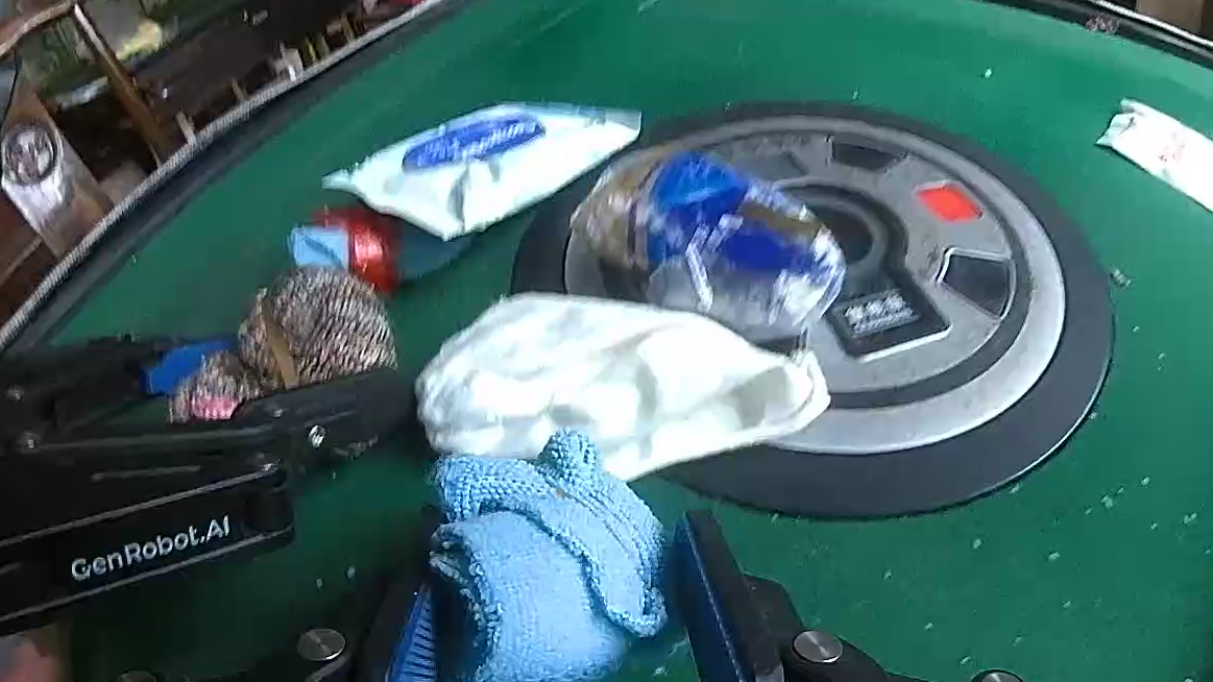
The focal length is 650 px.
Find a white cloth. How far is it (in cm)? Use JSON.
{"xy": [656, 385], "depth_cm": 16.2}
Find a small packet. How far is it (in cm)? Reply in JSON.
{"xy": [697, 235], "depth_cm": 19.4}
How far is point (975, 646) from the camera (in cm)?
11.9
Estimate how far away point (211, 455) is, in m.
0.115
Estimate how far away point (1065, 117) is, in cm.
25.3
